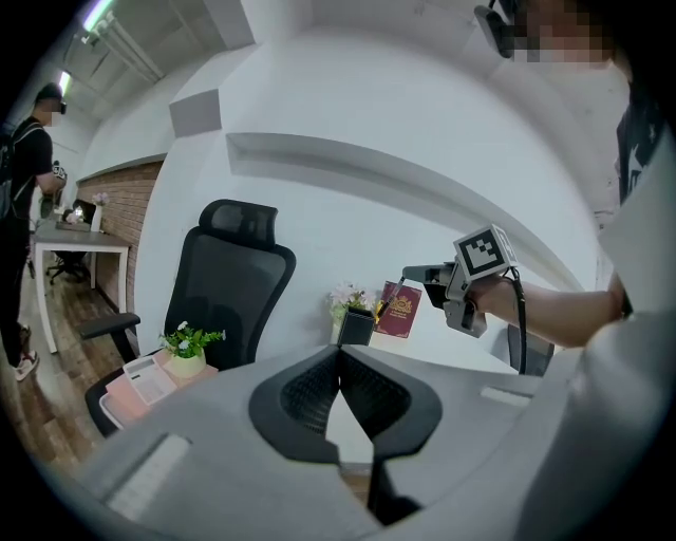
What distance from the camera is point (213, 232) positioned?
54.1cm

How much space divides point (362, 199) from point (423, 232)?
13.16 inches

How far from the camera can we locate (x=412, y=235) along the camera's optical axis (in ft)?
2.339

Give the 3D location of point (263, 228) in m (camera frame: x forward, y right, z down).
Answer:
(0.539, -0.272, -0.148)

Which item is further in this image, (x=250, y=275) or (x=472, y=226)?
(x=472, y=226)

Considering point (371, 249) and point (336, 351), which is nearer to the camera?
point (336, 351)

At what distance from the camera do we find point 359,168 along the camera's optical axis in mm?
696

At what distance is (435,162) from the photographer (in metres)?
0.547

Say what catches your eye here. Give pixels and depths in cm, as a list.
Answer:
- pen holder (356, 327): 42.2 cm

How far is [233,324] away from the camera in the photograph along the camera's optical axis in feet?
1.622

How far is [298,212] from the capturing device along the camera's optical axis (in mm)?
701

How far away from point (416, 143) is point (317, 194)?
1.659 feet

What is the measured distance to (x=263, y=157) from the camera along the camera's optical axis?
0.686 meters

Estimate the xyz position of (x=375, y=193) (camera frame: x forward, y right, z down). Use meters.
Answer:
(0.704, 0.176, -0.359)

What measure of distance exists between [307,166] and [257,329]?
75.3 cm

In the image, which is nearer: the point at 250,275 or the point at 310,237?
the point at 250,275

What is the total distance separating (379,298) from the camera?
2.348 ft

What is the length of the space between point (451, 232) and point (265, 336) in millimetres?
1077
